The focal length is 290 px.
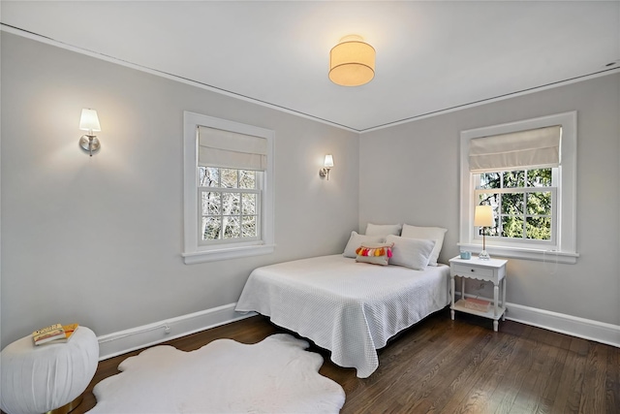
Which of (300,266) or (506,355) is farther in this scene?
(300,266)

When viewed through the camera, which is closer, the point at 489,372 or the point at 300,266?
the point at 489,372

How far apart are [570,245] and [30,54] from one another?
192 inches

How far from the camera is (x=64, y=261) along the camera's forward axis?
221cm

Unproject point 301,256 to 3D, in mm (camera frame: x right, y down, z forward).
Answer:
(-110, 660, 3822)

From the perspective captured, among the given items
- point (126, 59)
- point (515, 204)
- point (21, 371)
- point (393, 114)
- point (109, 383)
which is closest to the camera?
point (21, 371)

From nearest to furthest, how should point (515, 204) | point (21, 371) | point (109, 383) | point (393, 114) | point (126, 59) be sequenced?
point (21, 371) < point (109, 383) < point (126, 59) < point (515, 204) < point (393, 114)

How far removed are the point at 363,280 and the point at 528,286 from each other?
6.12 feet

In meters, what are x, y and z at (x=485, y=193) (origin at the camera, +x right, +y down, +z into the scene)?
(2.11, -0.16, 3.43)

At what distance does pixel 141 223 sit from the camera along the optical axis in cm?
256

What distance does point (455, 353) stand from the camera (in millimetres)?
2463

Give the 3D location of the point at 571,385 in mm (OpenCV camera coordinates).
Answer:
(1834, 1252, 2010)

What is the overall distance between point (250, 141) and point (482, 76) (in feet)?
7.97

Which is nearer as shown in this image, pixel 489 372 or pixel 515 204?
pixel 489 372

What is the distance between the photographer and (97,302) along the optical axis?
7.71 ft

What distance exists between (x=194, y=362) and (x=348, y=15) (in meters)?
2.76

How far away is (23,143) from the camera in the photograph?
2049mm

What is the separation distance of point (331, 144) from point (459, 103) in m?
1.70

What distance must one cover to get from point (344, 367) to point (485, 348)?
1.33 meters

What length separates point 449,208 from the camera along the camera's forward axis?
3.63m

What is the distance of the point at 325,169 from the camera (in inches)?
161

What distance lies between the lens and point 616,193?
2.58 metres

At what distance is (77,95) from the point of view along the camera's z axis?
226cm
